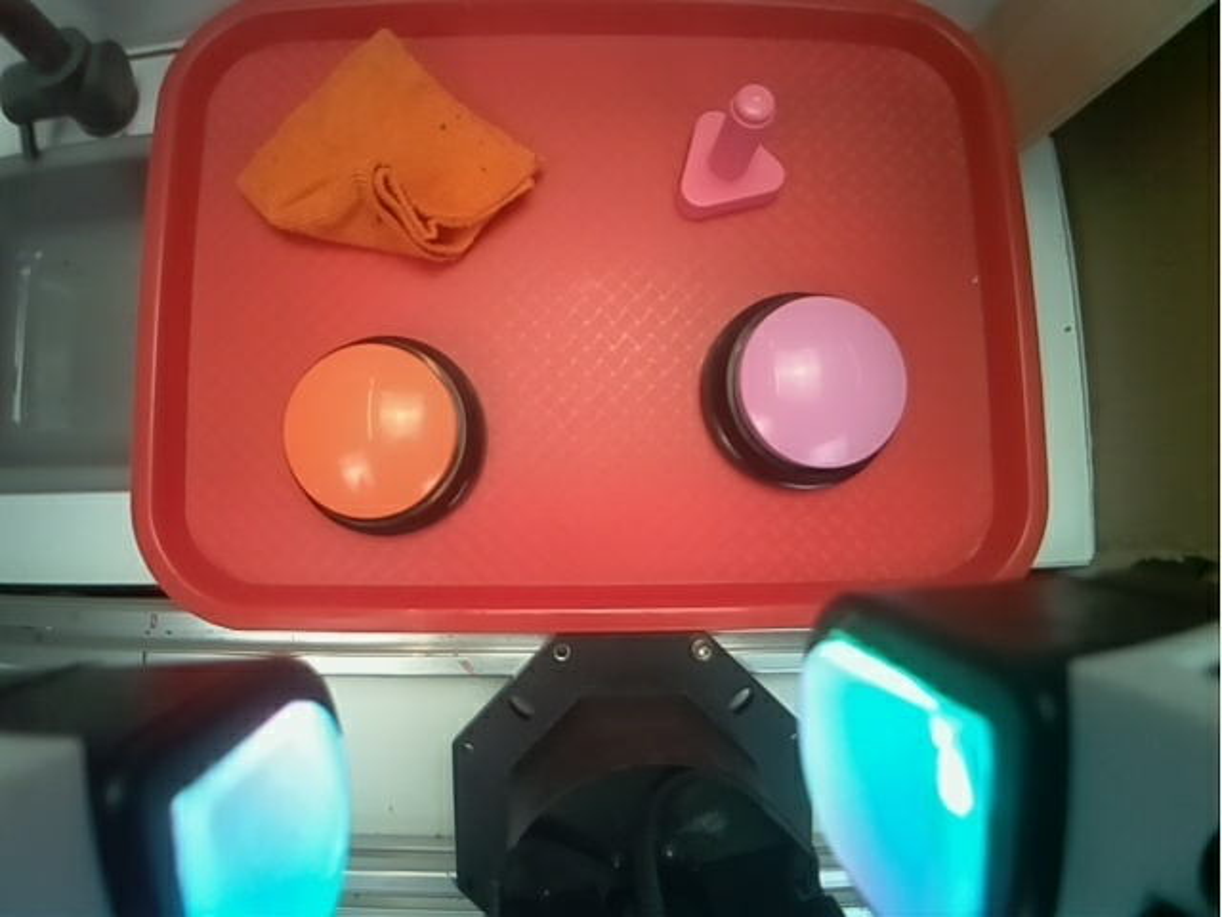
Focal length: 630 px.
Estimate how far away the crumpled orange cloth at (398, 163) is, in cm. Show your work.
True size ~ 8.8 cm
Edges: (333, 242), (455, 97)
Apparent size = sqrt((455 - 333)**2 + (242 - 97)**2) = 189 px
Depth = focal length * true size / apparent size = 630 * 8.8 / 189 = 29.3 cm
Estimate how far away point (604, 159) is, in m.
0.296
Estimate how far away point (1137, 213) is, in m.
0.263
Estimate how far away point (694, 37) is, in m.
0.302
